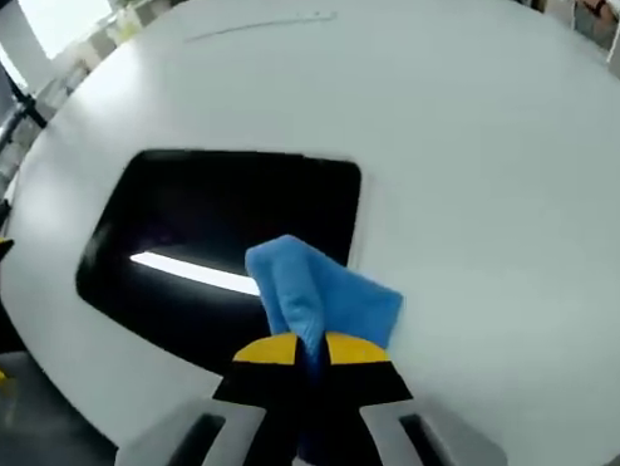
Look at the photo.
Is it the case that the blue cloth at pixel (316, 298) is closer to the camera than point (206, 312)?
Yes

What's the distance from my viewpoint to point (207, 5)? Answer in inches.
20.5 in

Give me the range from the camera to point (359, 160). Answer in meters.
0.186 m

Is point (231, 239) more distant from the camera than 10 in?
No

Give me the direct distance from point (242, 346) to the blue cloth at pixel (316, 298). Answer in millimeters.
54 mm

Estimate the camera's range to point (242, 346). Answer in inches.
5.3 in

